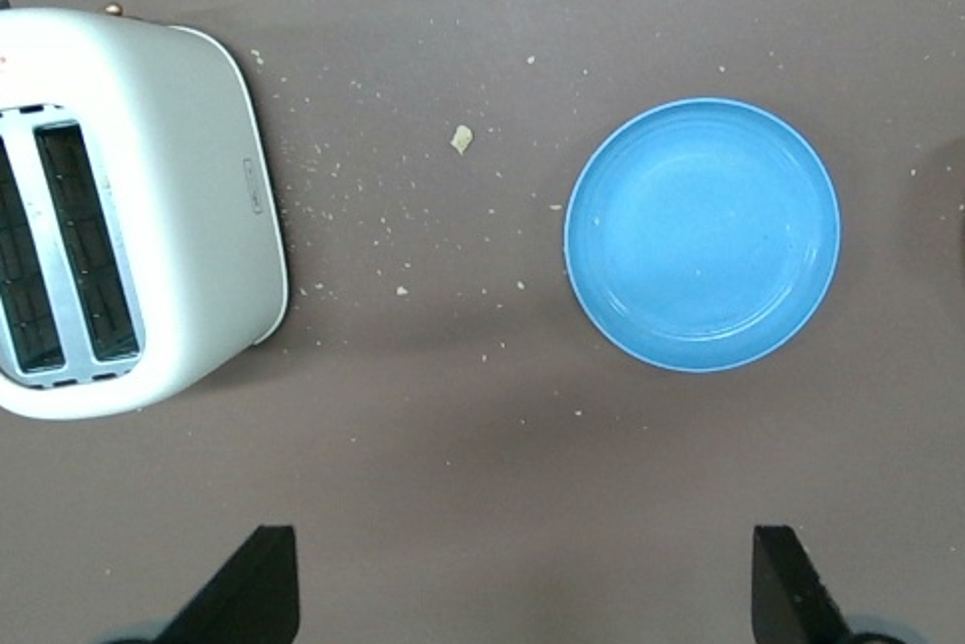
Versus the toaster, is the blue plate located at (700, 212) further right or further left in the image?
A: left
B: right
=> B: right
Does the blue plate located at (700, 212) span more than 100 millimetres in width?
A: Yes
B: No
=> A: Yes
